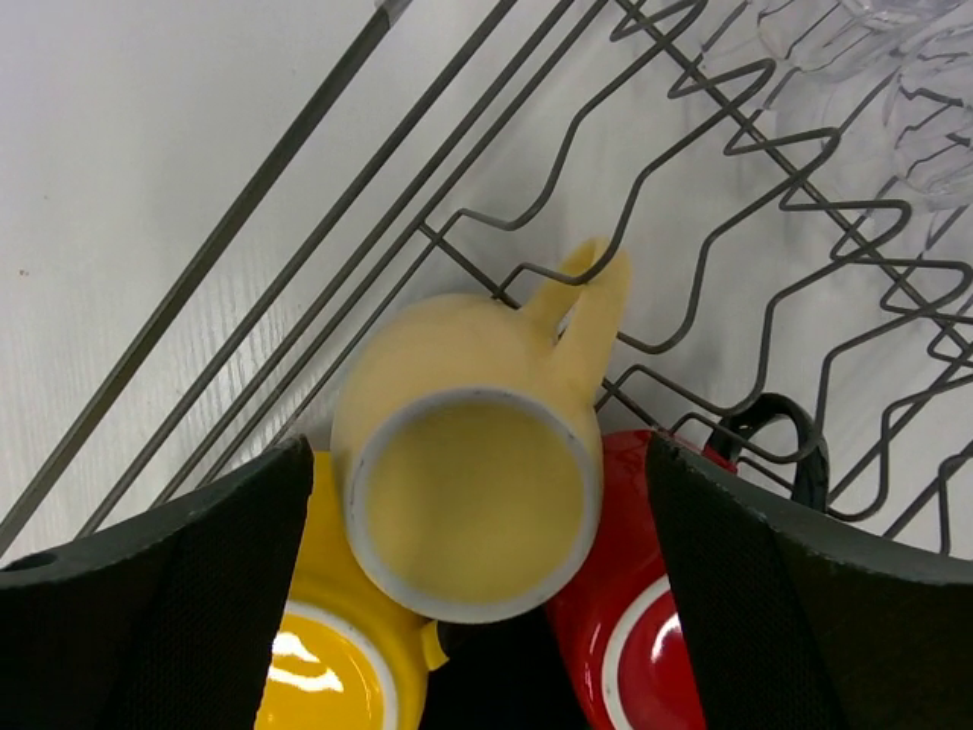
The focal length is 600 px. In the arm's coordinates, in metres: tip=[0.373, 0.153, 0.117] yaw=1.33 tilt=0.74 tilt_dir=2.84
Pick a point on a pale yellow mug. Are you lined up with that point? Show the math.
Pale yellow mug: at (473, 493)
Going straight down, the gripper lands at: (476, 449)
Error right in the image ≈ -0.002 m
Error up in the image ≈ -0.005 m
Image right, in the arm's axes = (cos(yaw), sin(yaw)) = (cos(1.33), sin(1.33)) = (0.238, 0.971)
Image up, in the arm's axes = (-sin(yaw), cos(yaw)) = (-0.971, 0.238)
Move = error right · image right + error up · image up = -0.002 · (0.238, 0.971) + (-0.005) · (-0.971, 0.238) = (0.004, -0.003) m
Target = tip + move = (0.373, 0.153) + (0.004, -0.003) = (0.377, 0.150) m
Length of the move = √(0.004² + (-0.003)²) = 0.005 m
Lined up (within 0.02 m)? 0.005 < 0.02, so yes
